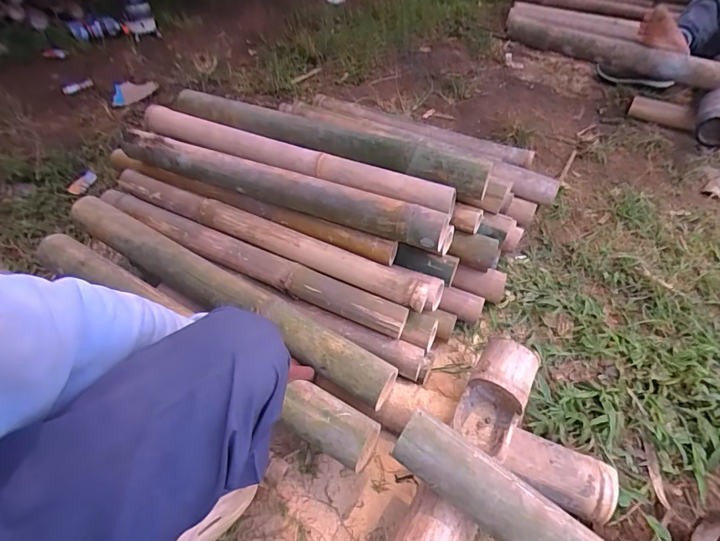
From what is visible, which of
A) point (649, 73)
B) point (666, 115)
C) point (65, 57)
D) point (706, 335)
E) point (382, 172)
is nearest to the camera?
point (382, 172)

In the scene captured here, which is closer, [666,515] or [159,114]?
[666,515]

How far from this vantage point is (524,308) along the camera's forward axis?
91.3 centimetres

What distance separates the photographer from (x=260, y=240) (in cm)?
79.0

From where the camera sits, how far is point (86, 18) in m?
1.68

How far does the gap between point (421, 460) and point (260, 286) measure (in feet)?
1.39

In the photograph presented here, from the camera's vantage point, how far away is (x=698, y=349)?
2.774 feet

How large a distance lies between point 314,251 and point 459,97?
36.20 inches

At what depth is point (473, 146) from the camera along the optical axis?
1.15 meters

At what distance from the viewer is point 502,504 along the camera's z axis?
473mm

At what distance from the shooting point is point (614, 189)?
117.6 centimetres

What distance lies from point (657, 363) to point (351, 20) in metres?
1.90

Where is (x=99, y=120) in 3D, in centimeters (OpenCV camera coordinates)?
(-84.0, -48.4, 133.4)

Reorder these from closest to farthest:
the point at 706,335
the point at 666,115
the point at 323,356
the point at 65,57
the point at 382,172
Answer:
the point at 323,356
the point at 382,172
the point at 706,335
the point at 666,115
the point at 65,57

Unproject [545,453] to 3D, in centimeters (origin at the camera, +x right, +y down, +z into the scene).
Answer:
(29.5, 29.0, 65.8)

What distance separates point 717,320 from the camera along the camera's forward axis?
0.90 meters

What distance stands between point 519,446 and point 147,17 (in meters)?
2.04

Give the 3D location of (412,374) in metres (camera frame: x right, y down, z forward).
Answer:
(0.088, 0.175, 0.695)

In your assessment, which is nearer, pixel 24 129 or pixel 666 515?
pixel 666 515

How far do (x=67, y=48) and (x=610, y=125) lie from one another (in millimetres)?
2046

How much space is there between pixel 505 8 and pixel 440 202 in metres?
1.67

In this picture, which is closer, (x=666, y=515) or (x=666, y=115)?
(x=666, y=515)

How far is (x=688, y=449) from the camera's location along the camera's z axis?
73.0cm
